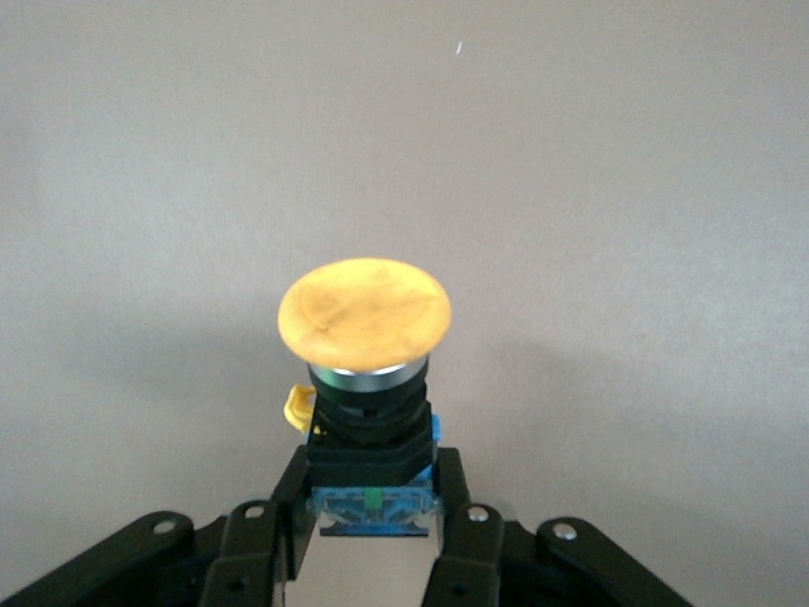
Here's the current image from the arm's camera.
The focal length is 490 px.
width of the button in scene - 0.037m.
